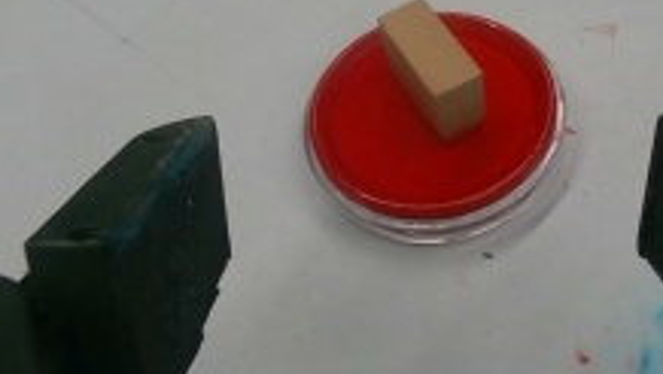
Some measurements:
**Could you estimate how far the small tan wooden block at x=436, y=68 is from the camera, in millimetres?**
177 millimeters

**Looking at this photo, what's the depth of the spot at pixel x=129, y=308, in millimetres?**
78 millimeters

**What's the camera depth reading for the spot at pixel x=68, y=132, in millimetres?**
251 millimeters

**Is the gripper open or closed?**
It's open.

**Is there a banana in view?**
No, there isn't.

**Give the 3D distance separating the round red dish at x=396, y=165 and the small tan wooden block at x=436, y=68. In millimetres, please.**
32 millimeters

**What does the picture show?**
A tan block rests on a round red dish with a clear rim, on a white surface between two dark gripper fingers.

